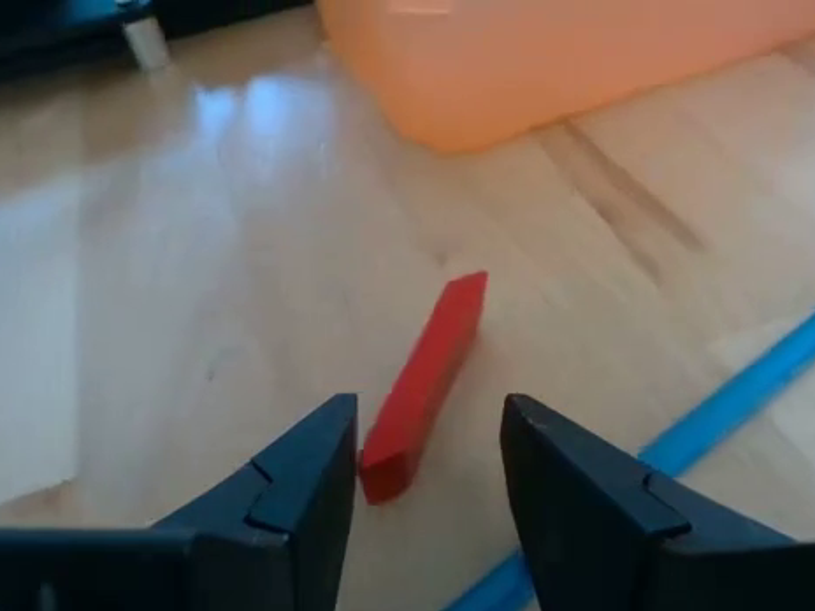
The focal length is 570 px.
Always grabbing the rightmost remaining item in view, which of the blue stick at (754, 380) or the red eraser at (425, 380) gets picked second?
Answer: the red eraser
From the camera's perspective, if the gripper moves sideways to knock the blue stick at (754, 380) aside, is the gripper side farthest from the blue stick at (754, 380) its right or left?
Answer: left
